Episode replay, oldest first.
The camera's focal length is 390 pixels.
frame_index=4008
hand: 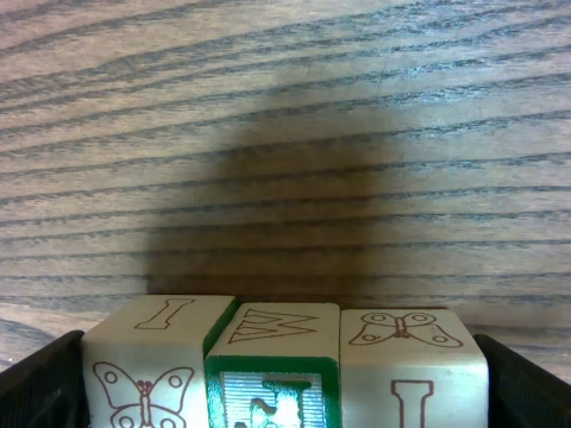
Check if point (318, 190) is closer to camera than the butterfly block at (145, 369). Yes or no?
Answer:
no
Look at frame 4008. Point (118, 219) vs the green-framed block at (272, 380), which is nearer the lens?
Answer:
the green-framed block at (272, 380)
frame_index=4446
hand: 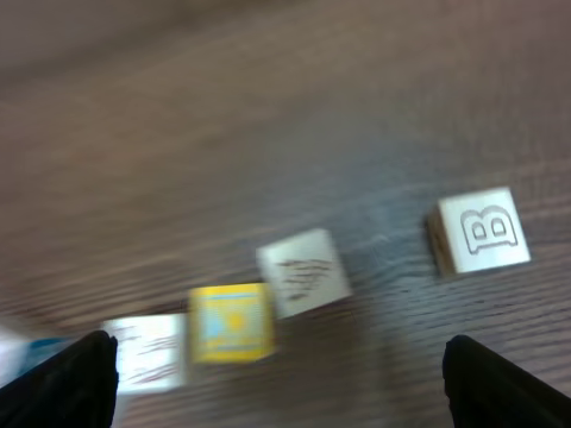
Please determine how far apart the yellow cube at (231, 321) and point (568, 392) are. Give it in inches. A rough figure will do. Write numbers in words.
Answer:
six inches
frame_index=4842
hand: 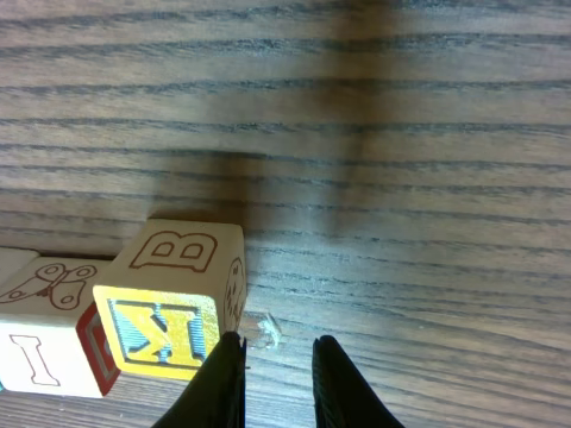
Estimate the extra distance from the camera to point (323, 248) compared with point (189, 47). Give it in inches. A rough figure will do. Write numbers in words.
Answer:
one inch
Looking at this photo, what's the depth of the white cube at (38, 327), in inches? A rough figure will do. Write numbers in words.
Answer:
four inches
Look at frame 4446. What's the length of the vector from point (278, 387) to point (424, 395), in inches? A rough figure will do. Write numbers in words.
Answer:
three inches
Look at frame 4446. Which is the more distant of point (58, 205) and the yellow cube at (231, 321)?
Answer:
point (58, 205)
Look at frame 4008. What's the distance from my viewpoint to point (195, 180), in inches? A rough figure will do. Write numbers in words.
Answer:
four inches
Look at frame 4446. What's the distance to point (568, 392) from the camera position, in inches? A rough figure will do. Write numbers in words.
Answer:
seven inches
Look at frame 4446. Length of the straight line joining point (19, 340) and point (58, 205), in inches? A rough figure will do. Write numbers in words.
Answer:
three inches
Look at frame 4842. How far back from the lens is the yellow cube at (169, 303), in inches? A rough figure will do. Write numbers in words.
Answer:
four inches
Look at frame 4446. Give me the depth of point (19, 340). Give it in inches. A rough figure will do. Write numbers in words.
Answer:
seven inches
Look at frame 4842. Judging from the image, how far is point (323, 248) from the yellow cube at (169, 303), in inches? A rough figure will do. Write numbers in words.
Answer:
two inches
